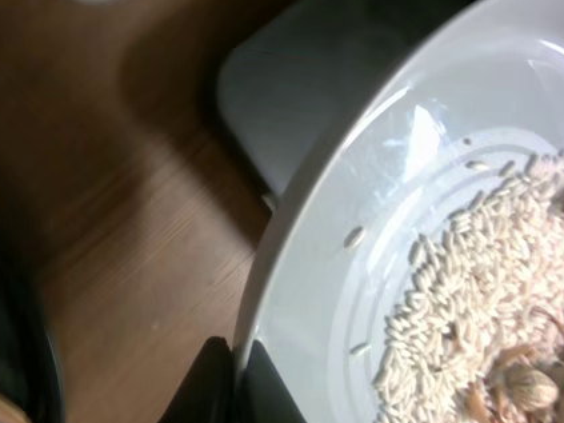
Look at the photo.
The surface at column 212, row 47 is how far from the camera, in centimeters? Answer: ~24.8 cm
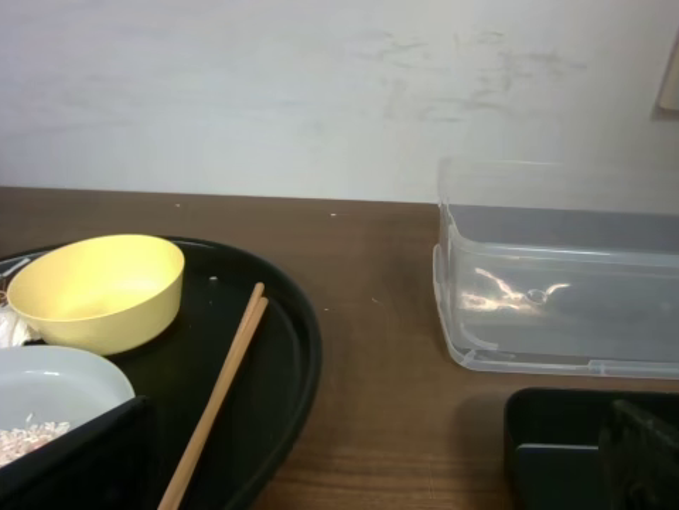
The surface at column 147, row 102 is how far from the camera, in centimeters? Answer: ~58.7 cm
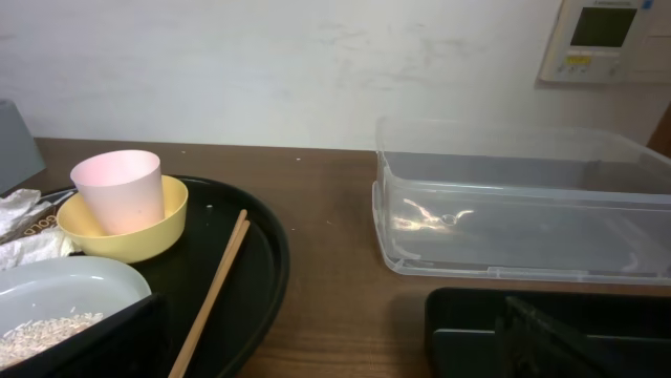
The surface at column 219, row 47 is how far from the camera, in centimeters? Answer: ~54.3 cm
